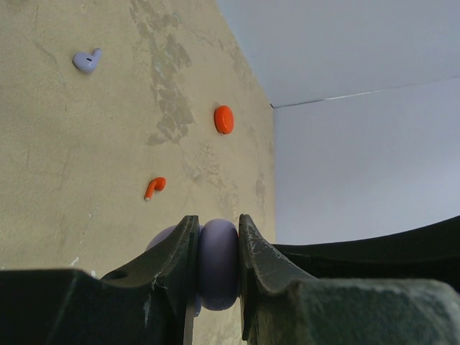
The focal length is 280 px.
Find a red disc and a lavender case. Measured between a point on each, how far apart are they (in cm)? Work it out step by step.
Red disc: pixel (223, 119), depth ≈ 46.8 cm
Lavender case: pixel (218, 267), depth ≈ 11.3 cm
Offset in the image plane ≈ 13.0 cm
Depth offset = 46.8 - 11.3 = 35.5 cm
Distance = sqrt(offset in the image plane^2 + depth offset^2) = sqrt(13.0^2 + 35.5^2) = 37.8 cm
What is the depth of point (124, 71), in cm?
27.8
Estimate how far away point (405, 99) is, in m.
0.807
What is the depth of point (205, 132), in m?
0.437
